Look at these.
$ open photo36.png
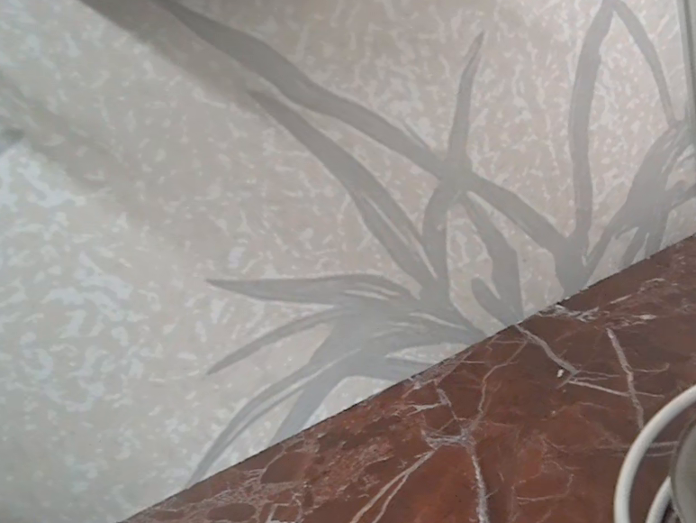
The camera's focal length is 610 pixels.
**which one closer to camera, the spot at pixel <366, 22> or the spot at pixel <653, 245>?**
spot at pixel <366, 22>

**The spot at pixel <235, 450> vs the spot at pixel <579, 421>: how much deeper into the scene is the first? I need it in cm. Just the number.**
20.9

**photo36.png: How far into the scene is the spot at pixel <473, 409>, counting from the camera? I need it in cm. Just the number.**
42.6

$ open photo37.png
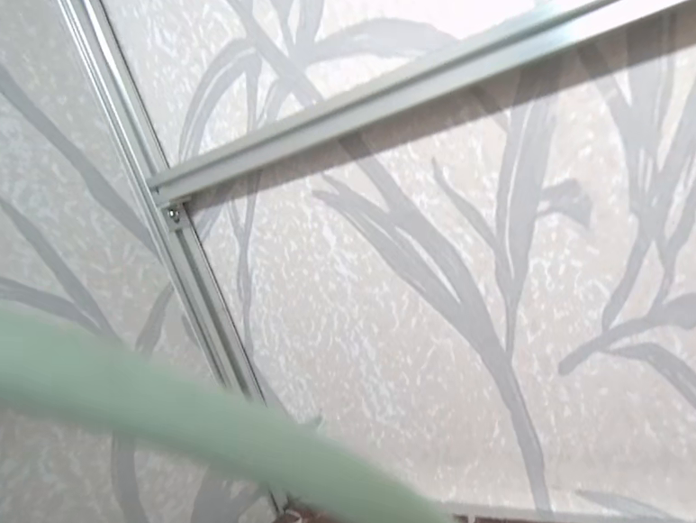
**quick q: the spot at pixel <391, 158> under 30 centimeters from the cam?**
no

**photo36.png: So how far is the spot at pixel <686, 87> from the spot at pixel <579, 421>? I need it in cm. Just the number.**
41.0

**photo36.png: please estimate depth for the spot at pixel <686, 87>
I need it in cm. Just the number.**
58.8

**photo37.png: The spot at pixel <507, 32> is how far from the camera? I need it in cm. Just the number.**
43.0

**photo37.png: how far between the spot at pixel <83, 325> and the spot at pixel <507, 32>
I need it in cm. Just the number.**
55.4

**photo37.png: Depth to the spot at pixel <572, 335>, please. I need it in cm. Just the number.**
50.5

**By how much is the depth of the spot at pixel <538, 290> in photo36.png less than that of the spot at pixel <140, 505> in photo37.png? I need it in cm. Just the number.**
16.2

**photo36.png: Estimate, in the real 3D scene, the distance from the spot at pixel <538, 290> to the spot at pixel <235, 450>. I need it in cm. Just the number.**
31.6

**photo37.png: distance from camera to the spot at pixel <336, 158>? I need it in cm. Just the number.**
63.6

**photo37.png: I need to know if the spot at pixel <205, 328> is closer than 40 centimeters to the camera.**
no

